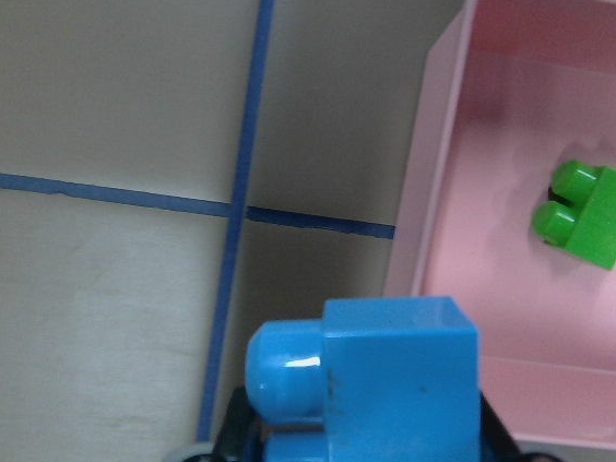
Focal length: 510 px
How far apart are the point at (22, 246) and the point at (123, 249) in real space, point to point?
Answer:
2.6 in
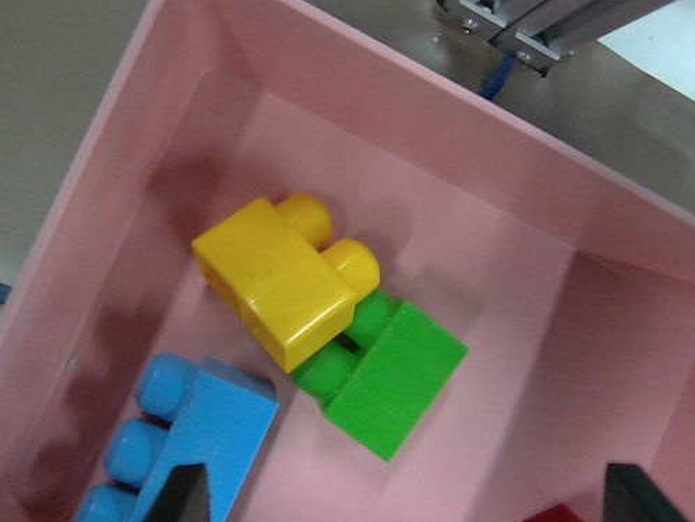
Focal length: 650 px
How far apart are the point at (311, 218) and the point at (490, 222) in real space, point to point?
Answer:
3.9 in
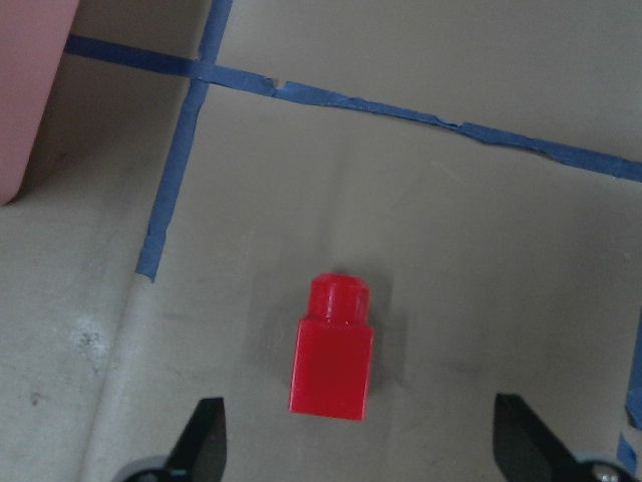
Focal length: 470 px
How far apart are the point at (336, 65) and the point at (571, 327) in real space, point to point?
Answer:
6.7 in
